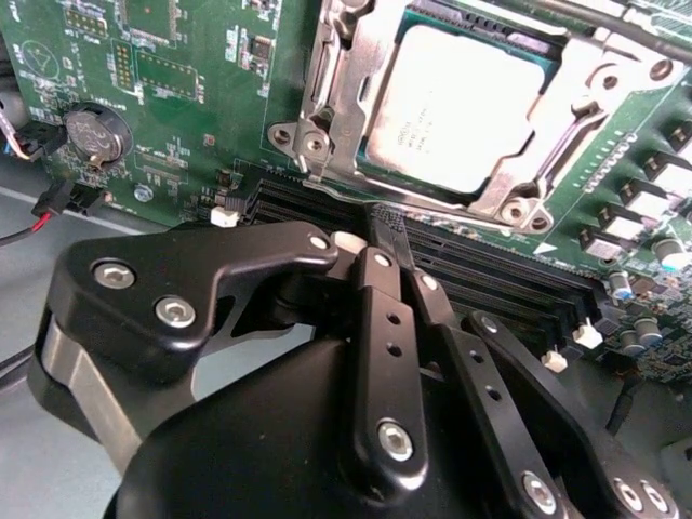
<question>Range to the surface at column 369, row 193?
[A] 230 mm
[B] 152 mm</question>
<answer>B</answer>
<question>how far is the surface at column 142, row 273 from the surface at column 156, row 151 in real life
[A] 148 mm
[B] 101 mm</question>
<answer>B</answer>
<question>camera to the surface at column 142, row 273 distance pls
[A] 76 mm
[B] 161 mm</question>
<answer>A</answer>
